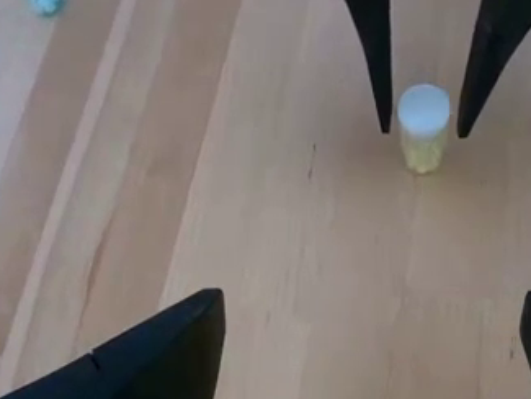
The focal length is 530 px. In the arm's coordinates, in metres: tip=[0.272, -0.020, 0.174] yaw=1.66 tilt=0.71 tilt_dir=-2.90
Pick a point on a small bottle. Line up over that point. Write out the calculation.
Small bottle: at (425, 100)
Spot straight below the gripper: (392, 385)
Offset right in the image ≈ 0.023 m
Offset up in the image ≈ 0.126 m
Image right, in the arm's axes = (cos(yaw), sin(yaw)) = (cos(1.66), sin(1.66)) = (-0.089, 0.996)
Image up, in the arm's axes = (-sin(yaw), cos(yaw)) = (-0.996, -0.089)
Move = offset right × image right + offset up × image up = 0.023 × (-0.089, 0.996) + 0.126 × (-0.996, -0.089) = (-0.128, 0.012) m
Goal = tip + move = (0.272, -0.020) + (-0.128, 0.012) = (0.144, -0.008) m
Length of the move = √((-0.128)² + 0.012²) = 0.129 m
Lined up to begin with (within 0.02 m)? 0.129 ≥ 0.02, so no
